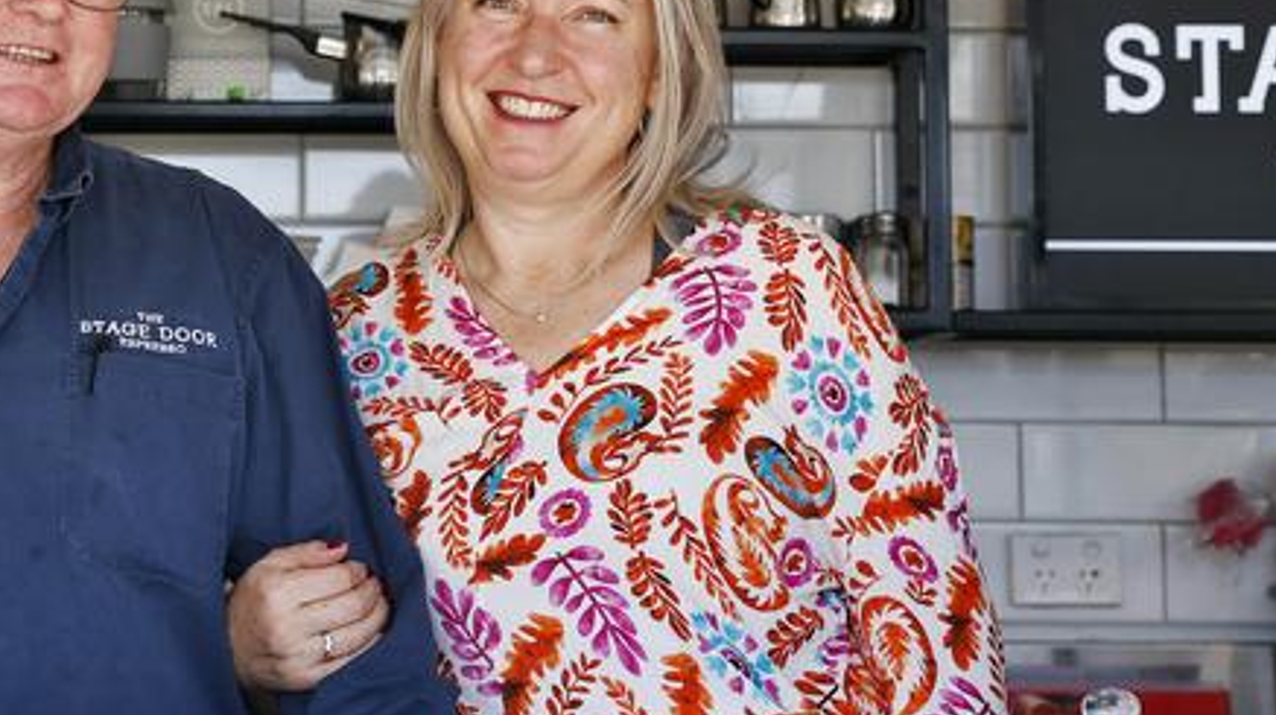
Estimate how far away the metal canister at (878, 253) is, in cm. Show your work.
Endpoints: (870, 211), (896, 308)
True span ≈ 15.1 cm
Span in the image = √((896 − 870)² + (308 − 211)²) = 100 px
Focal length ≈ 2750 px
Distance from the camera = focal length × true span / span in the image = 2750 × 15.1 / 100 = 415.2 cm
